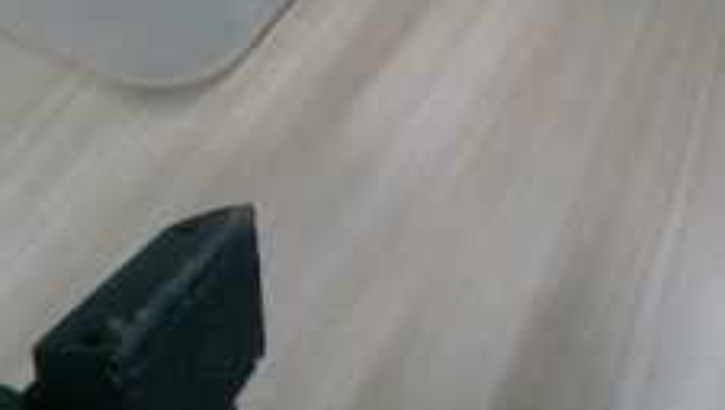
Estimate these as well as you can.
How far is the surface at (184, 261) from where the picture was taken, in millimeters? Looking through the camera, the surface at (184, 261) is about 81 millimeters away.
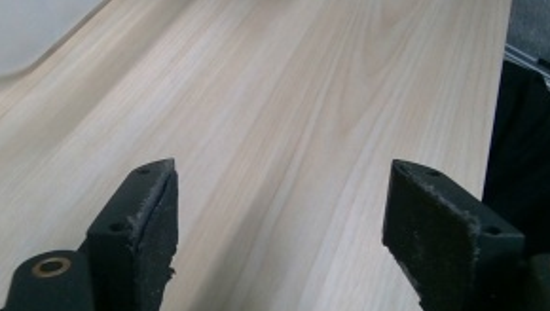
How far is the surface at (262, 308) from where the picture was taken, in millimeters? Looking through the camera, the surface at (262, 308) is about 140 millimeters away.
